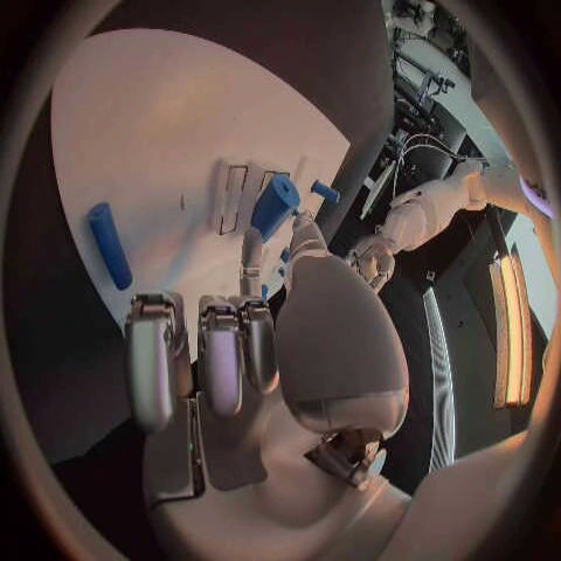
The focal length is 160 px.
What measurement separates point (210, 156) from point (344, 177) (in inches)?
14.17

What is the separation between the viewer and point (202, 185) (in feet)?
0.36

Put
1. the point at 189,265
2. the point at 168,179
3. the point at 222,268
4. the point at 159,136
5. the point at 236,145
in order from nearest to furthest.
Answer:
the point at 159,136 < the point at 168,179 < the point at 236,145 < the point at 189,265 < the point at 222,268

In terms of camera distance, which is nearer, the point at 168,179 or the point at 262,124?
the point at 168,179

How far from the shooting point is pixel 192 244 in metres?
0.14

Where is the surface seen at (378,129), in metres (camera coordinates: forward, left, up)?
(0.323, -0.295, 0.351)

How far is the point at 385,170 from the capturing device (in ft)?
3.84

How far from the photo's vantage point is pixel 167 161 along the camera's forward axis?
0.252ft

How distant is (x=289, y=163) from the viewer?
0.557ft

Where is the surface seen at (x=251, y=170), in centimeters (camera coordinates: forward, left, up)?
(12.1, 2.2, 7.5)

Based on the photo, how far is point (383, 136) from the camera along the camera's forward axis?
1.324 ft

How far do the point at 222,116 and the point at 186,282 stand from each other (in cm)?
13.2

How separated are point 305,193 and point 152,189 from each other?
0.716 ft

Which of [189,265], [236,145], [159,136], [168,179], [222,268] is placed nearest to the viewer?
[159,136]

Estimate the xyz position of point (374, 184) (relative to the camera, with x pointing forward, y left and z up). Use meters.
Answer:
(1.272, -0.960, 0.752)

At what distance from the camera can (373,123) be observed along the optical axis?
27.7cm

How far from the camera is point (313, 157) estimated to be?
198 millimetres

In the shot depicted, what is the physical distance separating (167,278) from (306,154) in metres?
0.20

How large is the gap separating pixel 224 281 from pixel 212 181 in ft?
0.40

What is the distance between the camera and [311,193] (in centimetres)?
25.4

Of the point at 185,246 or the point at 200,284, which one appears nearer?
the point at 185,246

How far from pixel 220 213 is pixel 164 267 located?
6.6 centimetres
